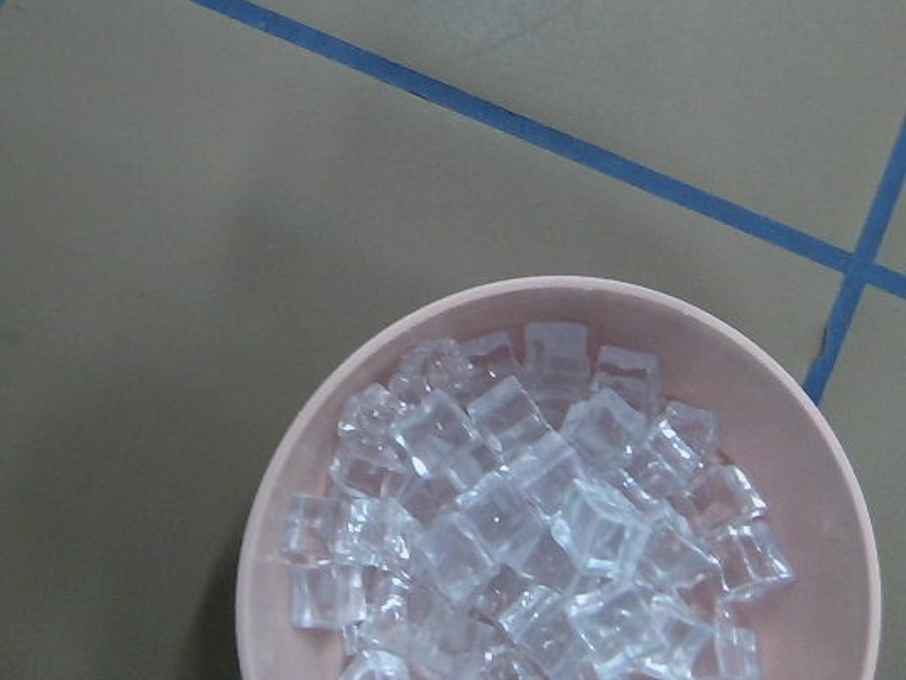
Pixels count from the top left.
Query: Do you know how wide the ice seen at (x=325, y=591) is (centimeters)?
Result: 2.7 centimeters
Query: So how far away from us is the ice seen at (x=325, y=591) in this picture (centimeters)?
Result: 29.0 centimeters
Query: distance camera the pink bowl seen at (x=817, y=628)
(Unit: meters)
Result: 0.266 meters
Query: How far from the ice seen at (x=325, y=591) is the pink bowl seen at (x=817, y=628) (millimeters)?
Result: 171 millimeters
